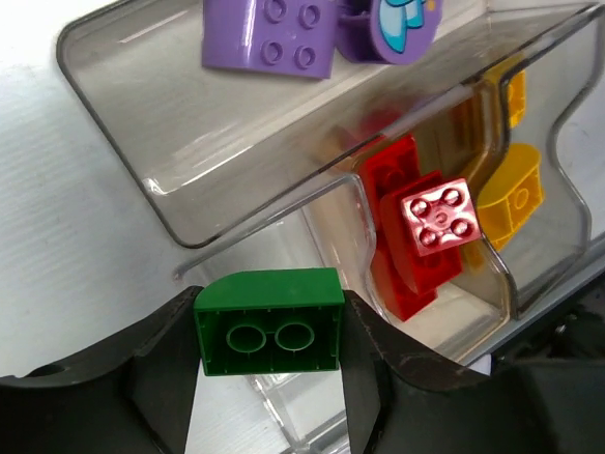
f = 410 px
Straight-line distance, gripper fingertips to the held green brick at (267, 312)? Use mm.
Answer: Around 13 millimetres, I'd say.
